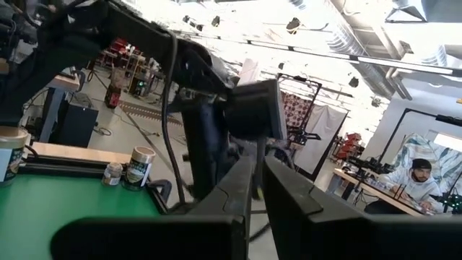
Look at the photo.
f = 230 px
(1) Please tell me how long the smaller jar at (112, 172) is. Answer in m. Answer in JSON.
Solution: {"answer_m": 0.060}
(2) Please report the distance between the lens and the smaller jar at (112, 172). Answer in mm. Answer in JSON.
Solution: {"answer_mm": 608}
